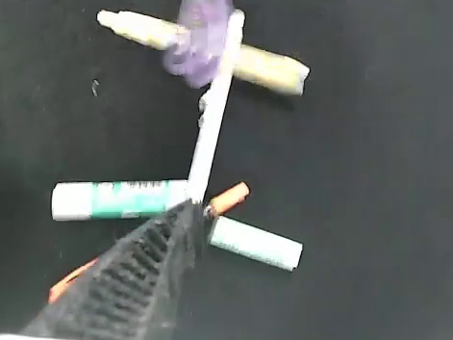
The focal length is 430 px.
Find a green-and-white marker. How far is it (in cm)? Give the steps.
Location: (77, 200)
Edges: (119, 182), (120, 217)
Apparent size = sqrt((120 - 119)^2 + (217 - 182)^2) = 35 px
Physical size: about 2.2 cm
Distance from the camera = focal length * physical size / apparent size = 430 * 2.2 / 35 = 27.0 cm
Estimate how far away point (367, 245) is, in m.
0.314
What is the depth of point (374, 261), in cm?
31.4
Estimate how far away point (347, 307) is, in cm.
30.6
